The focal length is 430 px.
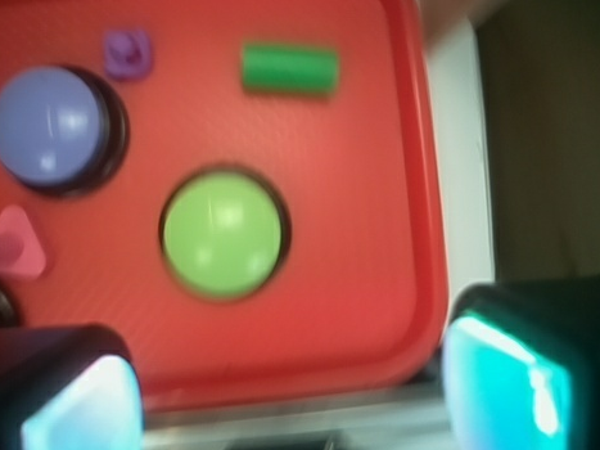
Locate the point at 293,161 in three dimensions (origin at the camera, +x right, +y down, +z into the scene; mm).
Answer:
(-4, -43, 284)

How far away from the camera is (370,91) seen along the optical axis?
11.28 inches

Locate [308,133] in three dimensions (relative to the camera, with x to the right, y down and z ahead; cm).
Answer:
(0.6, -6.2, 28.4)

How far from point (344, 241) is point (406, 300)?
0.059 m

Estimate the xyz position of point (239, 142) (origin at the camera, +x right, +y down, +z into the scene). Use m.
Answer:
(-0.040, -0.055, 0.280)

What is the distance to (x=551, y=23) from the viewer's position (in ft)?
0.811

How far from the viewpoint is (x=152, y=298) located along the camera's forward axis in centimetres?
27.7

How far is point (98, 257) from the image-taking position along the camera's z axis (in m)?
0.274

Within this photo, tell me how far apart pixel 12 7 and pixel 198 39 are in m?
0.132

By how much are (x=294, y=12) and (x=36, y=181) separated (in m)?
0.200

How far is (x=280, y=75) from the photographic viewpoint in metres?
0.265

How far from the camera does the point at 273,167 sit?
0.927 feet

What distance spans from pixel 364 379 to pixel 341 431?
35 mm

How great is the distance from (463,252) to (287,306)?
0.130 meters

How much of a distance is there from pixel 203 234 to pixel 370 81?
5.99 inches

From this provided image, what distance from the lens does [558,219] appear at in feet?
0.878

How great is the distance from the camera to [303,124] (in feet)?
0.931

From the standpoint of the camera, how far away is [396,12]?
0.278 m
